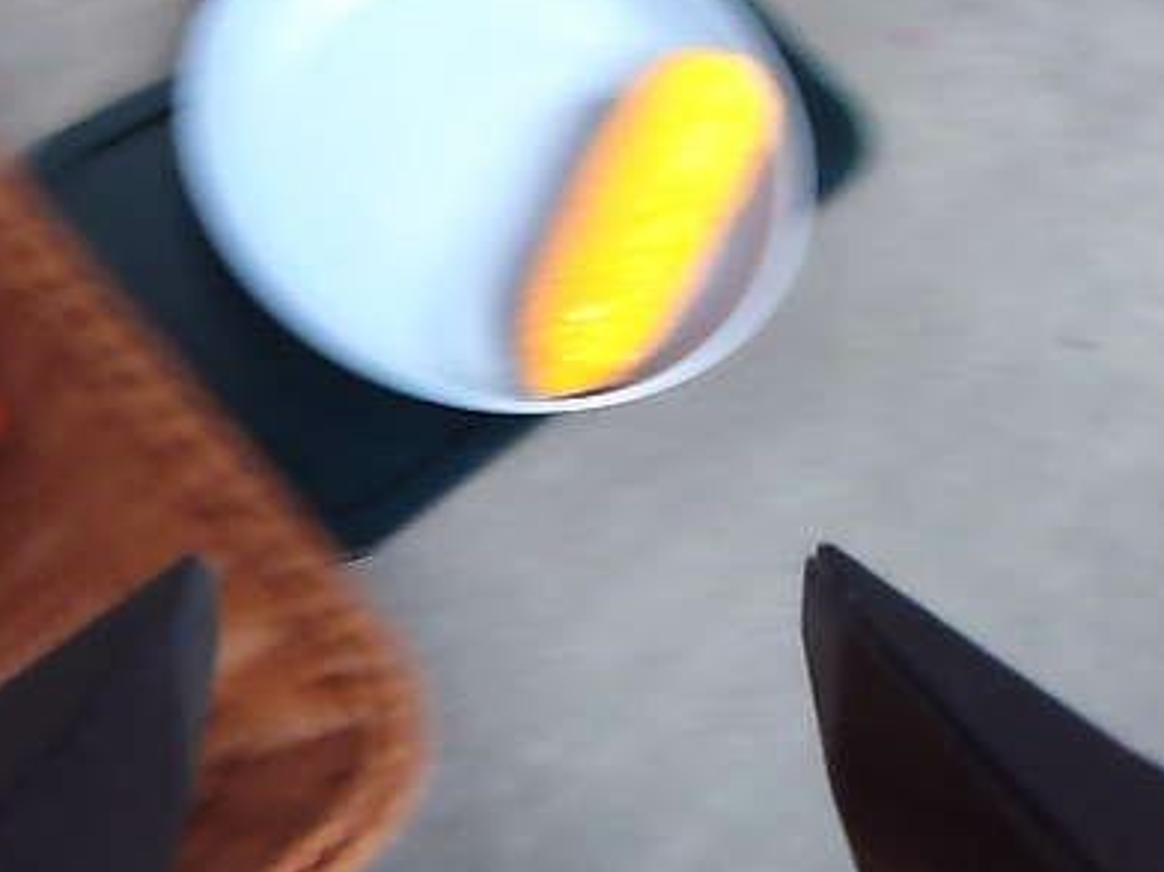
(1) Judging by the image, how wide do you think the corn at pixel x=647, y=221 is?
A) 5.8 centimetres B) 11.7 centimetres C) 2.8 centimetres D) 1.4 centimetres
Solution: A
